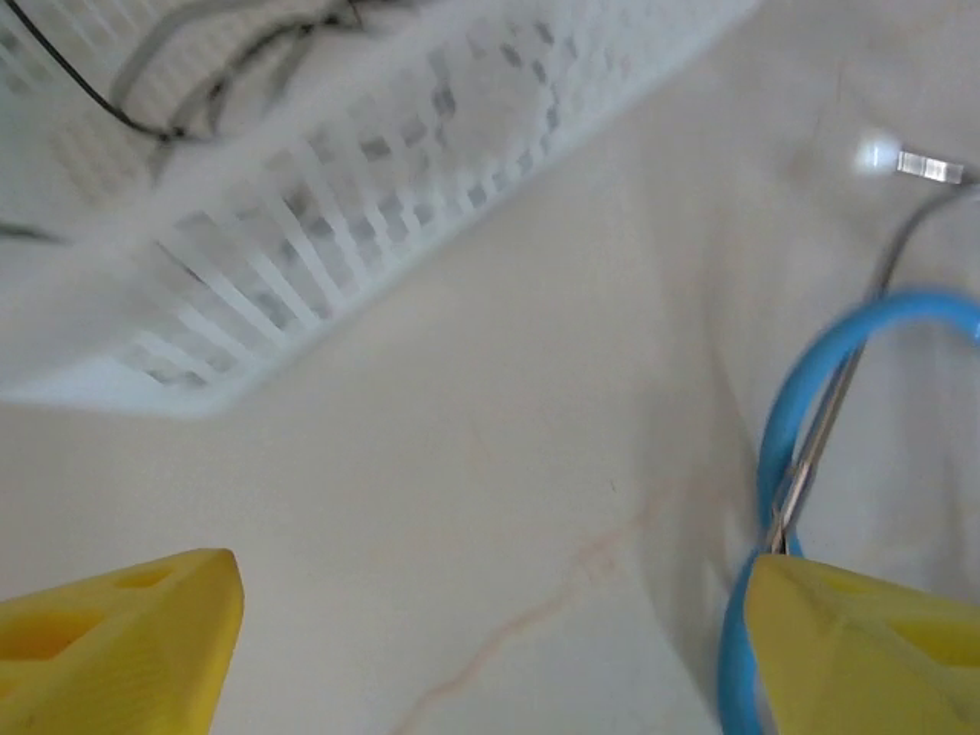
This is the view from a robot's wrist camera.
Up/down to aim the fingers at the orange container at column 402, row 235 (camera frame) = Not in frame
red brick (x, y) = Not in this picture
